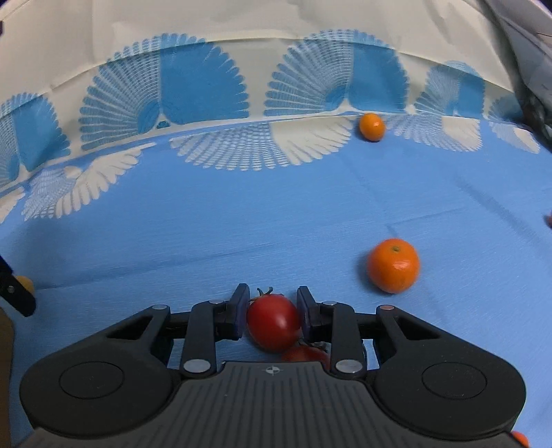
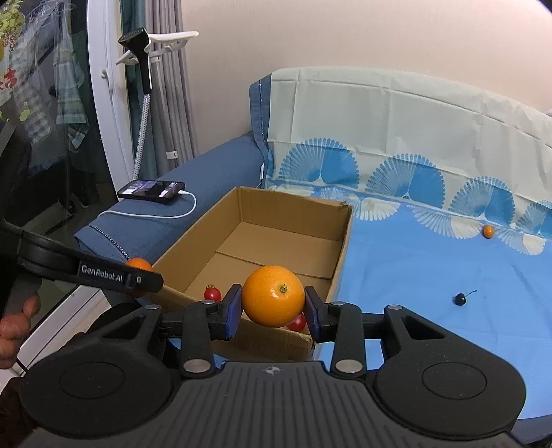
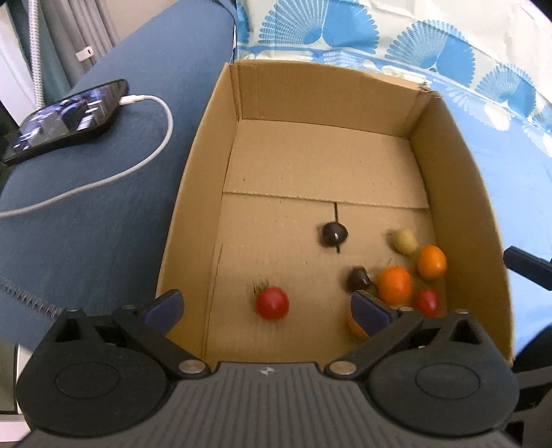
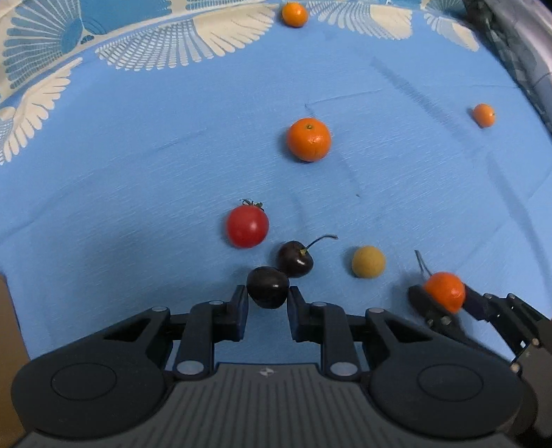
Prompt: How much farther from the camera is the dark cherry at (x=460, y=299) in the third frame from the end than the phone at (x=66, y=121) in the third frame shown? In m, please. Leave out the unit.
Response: 0.258

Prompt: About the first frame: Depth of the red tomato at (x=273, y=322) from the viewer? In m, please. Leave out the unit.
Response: 0.118

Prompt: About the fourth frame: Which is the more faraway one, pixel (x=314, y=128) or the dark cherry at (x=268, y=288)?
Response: pixel (x=314, y=128)

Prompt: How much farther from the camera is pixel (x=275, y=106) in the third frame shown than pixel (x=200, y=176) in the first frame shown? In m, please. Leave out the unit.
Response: 0.059

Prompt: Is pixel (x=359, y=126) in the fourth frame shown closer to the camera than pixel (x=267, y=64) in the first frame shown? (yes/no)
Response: Yes.

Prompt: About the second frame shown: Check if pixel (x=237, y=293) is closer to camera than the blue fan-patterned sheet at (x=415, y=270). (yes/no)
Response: Yes.

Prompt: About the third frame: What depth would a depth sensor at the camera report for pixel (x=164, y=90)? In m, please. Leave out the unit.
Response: 0.236

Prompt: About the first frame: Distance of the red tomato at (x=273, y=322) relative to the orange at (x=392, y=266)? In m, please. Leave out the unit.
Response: 0.084

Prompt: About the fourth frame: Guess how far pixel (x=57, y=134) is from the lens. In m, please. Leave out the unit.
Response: 0.201

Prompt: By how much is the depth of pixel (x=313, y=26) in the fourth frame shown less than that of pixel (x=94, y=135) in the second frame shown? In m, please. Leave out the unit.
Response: 0.852

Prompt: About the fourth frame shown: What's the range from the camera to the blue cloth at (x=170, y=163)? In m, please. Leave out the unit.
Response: 0.205

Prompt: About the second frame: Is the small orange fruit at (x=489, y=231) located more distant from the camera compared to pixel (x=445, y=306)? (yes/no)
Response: Yes.

